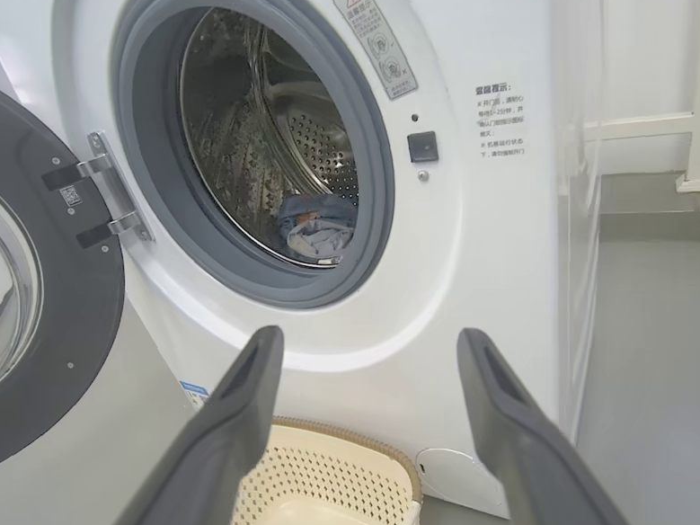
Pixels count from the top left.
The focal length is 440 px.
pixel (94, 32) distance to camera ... 46.5 centimeters
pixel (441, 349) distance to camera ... 41.6 centimeters
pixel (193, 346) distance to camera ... 64.2 centimeters
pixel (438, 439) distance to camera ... 48.1 centimeters
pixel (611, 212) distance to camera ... 103.4 centimeters
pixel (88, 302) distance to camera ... 53.9 centimeters
